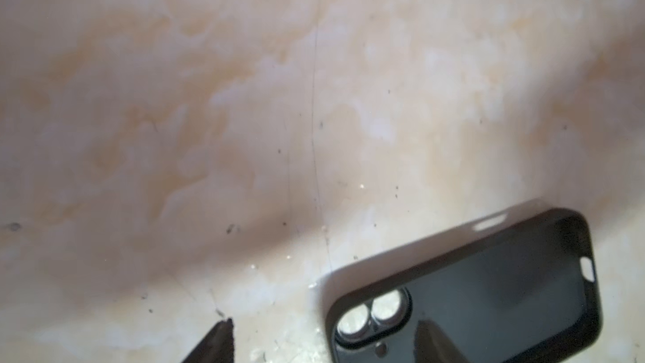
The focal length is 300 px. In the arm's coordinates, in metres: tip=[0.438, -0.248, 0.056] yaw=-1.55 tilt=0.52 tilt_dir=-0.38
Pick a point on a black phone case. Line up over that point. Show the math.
Black phone case: at (506, 294)
Where the gripper would land: (300, 288)
Offset right in the picture ≈ 0.110 m
Offset up in the picture ≈ -0.012 m
Picture right, in the arm's axes = (cos(yaw), sin(yaw)) = (cos(-1.55), sin(-1.55)) = (0.021, -1.000)
Picture up, in the arm's axes = (-sin(yaw), cos(yaw)) = (1.000, 0.021)
Move = offset right × picture right + offset up × picture up = 0.110 × (0.021, -1.000) + (-0.012) × (1.000, 0.021) = (-0.010, -0.110) m
Goal = tip + move = (0.438, -0.248) + (-0.010, -0.110) = (0.428, -0.358) m
Distance to move = √((-0.010)² + (-0.110)²) = 0.110 m
Already lined up (within 0.02 m)? 0.110 ≥ 0.02, so no
